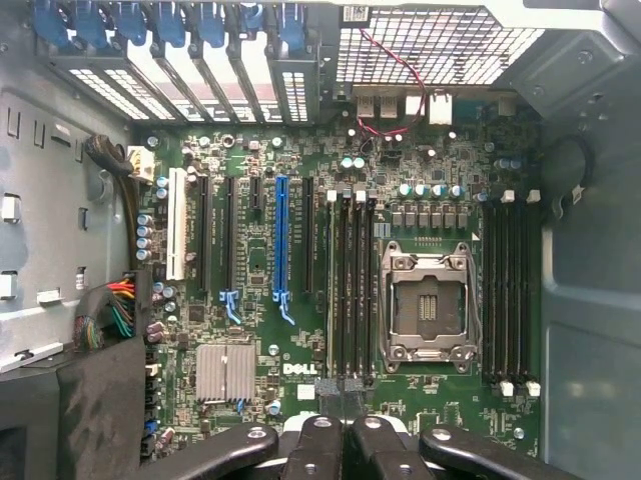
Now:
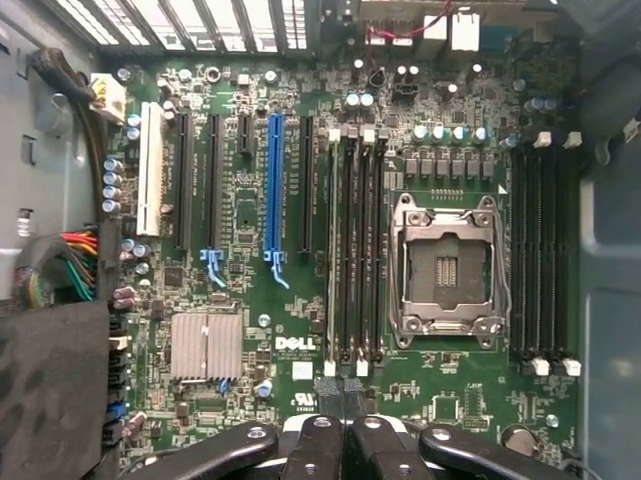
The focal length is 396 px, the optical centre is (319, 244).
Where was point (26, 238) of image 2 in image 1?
[81, 290]
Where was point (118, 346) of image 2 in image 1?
[151, 373]
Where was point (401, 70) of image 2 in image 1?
[387, 138]
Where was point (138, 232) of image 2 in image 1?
[167, 277]
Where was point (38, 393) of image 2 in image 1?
[98, 419]
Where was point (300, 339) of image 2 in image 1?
[304, 365]
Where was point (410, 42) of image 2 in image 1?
[394, 115]
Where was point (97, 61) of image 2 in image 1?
[131, 131]
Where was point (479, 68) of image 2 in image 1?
[453, 135]
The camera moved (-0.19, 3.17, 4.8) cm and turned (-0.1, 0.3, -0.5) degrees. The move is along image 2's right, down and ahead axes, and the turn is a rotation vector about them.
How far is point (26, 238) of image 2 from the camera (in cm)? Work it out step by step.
Match in image 1: (81, 290)
Lens distortion: small
With the camera's turn undone = (81, 290) rotated by (0.1, -0.3, 0.5) degrees = (78, 287)
Shift in x = 78 - 26 = 52 px
Pixels from centre = 78 - 319 = -241 px
Depth = (focal length × move right - pixels from centre × move ahead) / shift = (396 × (-0.19) - (-241) × 4.8) / 52 = (-75.24 - (-1156.8)) / 52 = 1081.56 / 52 = 20.8 cm
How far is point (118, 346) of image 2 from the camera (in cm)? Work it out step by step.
Match in image 1: (151, 373)
Lens distortion: small
With the camera's turn undone = (151, 373) rotated by (0.1, -0.3, 0.5) degrees = (148, 371)
Shift in x = 148 - 118 = 30 px
Pixels from centre = 148 - 319 = -171 px
Depth = (focal length × move right - pixels from centre × move ahead) / shift = (396 × (-0.19) - (-171) × 4.8) / 30 = (-75.24 - (-820.8)) / 30 = 745.56 / 30 = 24.9 cm
